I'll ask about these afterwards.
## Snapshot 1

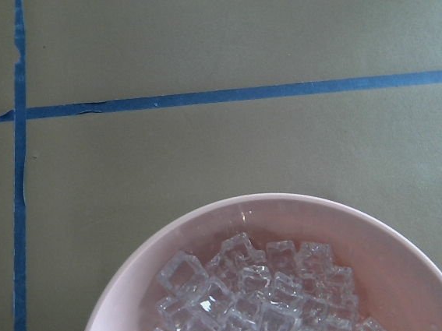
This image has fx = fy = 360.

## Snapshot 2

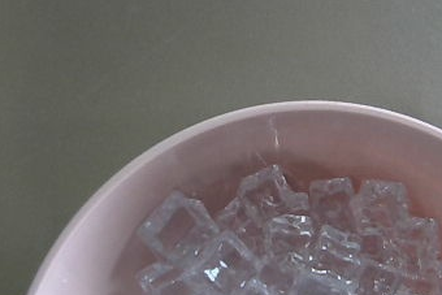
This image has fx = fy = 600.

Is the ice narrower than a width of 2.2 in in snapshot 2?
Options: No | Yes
Yes
